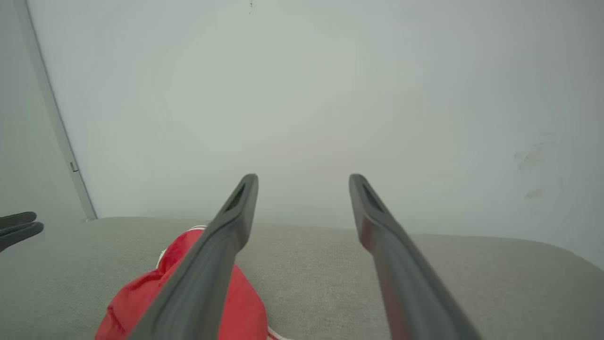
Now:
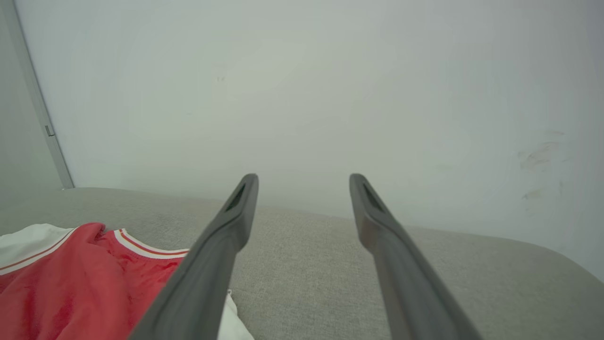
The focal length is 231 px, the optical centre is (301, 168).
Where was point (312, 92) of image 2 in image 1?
[313, 115]
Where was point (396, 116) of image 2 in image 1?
[393, 131]
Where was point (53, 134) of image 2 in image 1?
[76, 169]
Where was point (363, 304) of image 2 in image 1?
[374, 306]
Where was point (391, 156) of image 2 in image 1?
[393, 167]
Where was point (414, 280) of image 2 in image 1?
on the gripper
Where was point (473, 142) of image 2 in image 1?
[469, 149]
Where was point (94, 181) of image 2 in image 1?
[115, 211]
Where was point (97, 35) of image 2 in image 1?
[116, 78]
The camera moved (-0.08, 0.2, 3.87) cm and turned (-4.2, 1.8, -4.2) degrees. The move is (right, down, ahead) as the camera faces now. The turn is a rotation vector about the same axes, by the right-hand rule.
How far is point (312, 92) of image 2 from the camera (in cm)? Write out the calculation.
Same point in image 1: (313, 115)
Lens distortion: small
With the camera's turn undone = (313, 115) rotated by (4.2, -1.8, 4.2) degrees = (310, 98)
Parallax in y = 98 - 92 = 6 px, too small to triangulate
Estimated depth: about 53.1 cm
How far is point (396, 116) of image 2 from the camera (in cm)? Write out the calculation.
Same point in image 1: (393, 131)
Lens distortion: small
With the camera's turn undone = (393, 131) rotated by (4.2, -1.8, 4.2) degrees = (389, 121)
Parallax in x = 389 - 396 = -7 px, too small to triangulate
Estimated depth: about 51.2 cm
